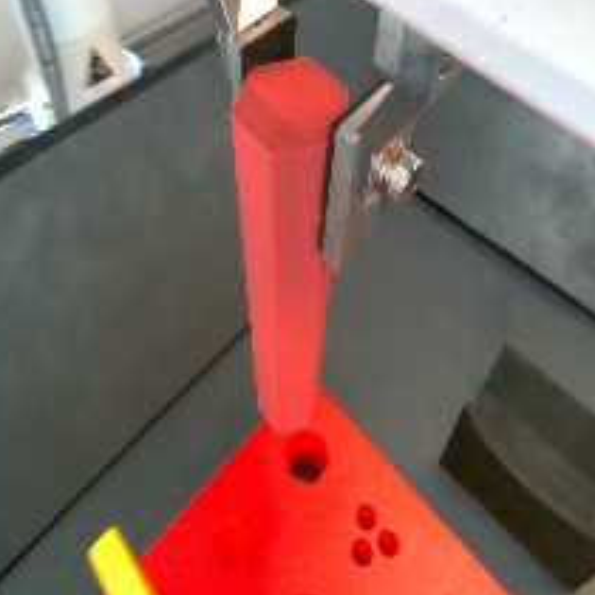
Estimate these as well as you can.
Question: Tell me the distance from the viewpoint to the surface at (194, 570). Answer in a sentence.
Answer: Its depth is about 312 mm.

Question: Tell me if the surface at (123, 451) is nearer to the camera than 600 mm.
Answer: yes

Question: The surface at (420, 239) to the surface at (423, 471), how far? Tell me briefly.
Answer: About 231 mm apart.

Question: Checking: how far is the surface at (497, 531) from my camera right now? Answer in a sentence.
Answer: I'd estimate 384 mm.

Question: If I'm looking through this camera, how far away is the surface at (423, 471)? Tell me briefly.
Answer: Roughly 408 mm.

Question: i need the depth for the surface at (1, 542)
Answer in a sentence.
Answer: It's about 346 mm away.

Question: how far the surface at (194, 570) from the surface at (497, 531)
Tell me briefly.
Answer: roughly 252 mm

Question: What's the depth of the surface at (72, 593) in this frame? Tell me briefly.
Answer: Somewhere near 346 mm.

